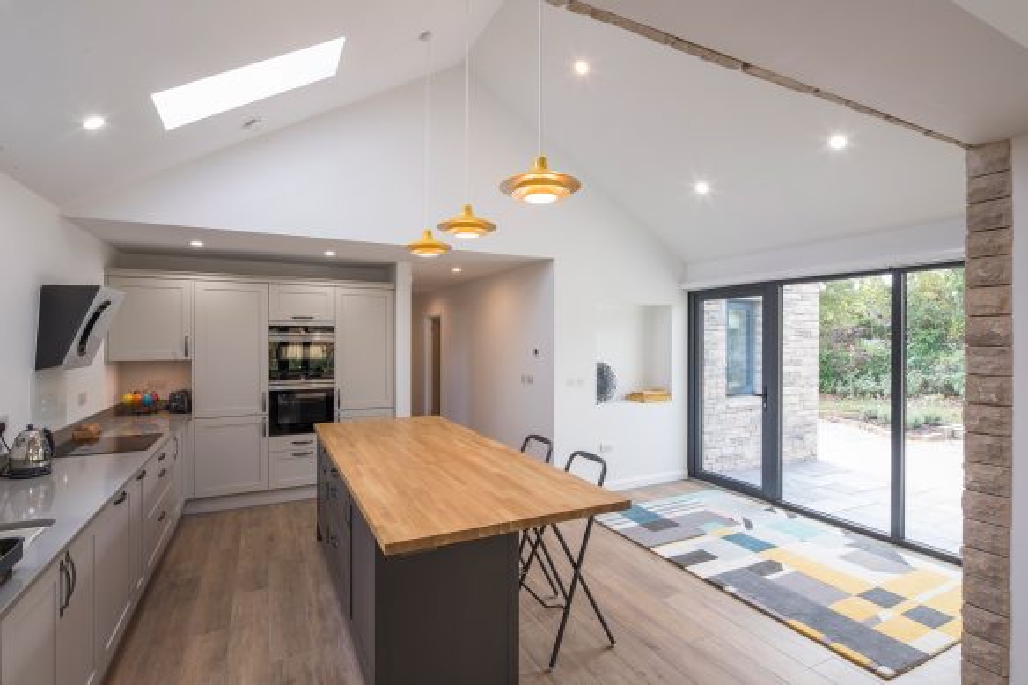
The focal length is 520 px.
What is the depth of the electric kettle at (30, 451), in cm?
249.0
